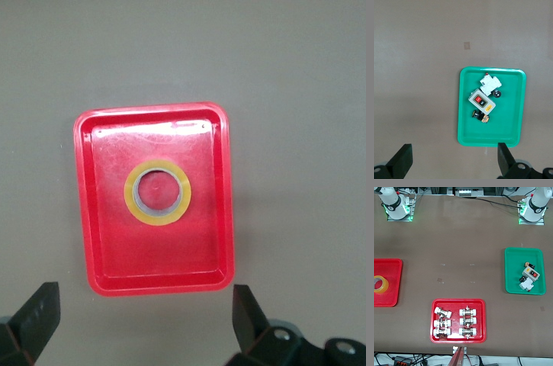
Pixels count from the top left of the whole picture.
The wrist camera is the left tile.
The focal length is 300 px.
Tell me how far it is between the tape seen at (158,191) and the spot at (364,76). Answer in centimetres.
42.0 centimetres.

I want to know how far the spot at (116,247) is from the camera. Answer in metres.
0.548 metres.

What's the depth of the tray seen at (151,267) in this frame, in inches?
21.8 inches.

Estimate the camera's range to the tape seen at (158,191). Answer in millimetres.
541 millimetres.

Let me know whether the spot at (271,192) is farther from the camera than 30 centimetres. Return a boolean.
True

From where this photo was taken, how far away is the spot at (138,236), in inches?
21.6 inches.

